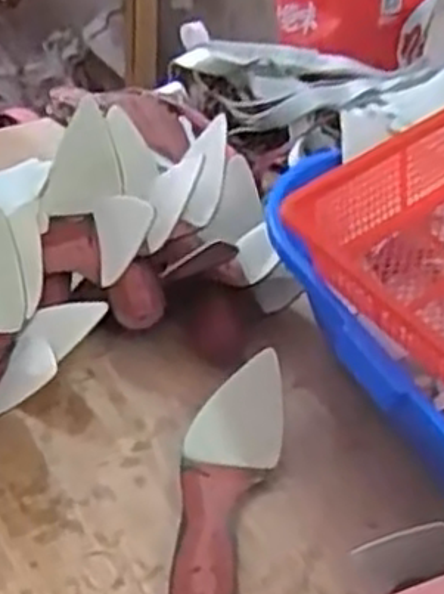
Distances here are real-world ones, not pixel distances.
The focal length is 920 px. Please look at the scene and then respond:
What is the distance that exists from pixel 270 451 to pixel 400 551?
0.16 meters

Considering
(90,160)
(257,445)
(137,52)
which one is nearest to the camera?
(257,445)

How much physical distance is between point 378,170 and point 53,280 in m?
0.35

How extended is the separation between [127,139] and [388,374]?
44.4 centimetres

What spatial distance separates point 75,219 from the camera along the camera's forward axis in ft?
3.22

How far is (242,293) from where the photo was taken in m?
0.99

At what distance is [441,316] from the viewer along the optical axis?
810mm

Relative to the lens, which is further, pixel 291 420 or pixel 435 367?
pixel 291 420

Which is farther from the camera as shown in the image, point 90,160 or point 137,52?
point 137,52

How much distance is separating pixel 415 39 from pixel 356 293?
26.85 inches

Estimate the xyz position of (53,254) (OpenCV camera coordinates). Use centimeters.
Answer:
(-17.4, -4.3, 95.7)

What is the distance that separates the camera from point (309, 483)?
2.776ft

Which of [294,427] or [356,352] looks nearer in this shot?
[356,352]

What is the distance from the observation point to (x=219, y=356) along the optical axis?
0.97 meters

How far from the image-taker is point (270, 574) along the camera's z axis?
773mm

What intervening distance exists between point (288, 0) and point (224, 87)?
17.9 cm

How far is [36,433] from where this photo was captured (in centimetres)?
85.9

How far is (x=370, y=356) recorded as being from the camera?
740mm

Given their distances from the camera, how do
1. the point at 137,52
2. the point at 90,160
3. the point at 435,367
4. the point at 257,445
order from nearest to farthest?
the point at 435,367, the point at 257,445, the point at 90,160, the point at 137,52

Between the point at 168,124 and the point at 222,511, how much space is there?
618mm

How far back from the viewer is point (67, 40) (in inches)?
101.91

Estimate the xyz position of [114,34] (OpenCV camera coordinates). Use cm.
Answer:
(-32.7, -78.8, 286.2)

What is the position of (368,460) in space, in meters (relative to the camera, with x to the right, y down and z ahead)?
(0.136, 0.152, 0.854)
